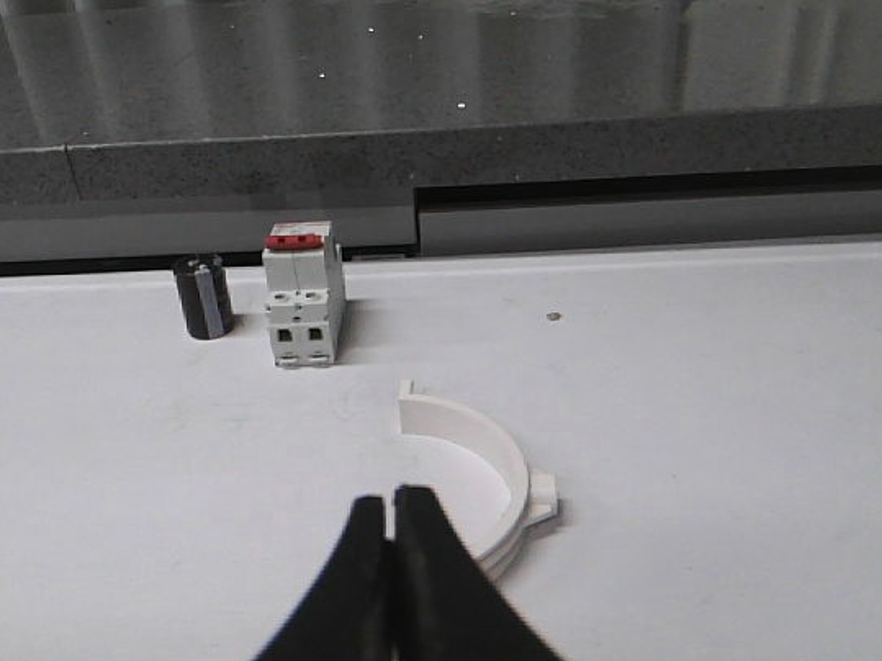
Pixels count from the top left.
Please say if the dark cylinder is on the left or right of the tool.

left

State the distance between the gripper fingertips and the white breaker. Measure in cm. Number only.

34.2

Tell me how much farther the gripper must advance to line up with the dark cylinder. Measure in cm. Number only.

36.7

